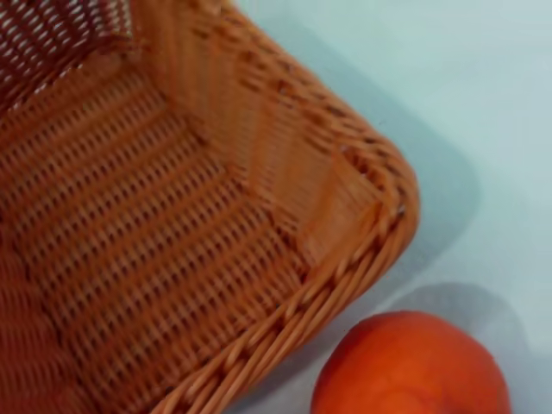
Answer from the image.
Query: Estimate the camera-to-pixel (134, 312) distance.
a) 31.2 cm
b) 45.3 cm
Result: a)
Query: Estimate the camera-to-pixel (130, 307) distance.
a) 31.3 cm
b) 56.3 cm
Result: a)
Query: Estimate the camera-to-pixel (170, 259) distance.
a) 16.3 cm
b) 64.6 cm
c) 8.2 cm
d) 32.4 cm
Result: d)
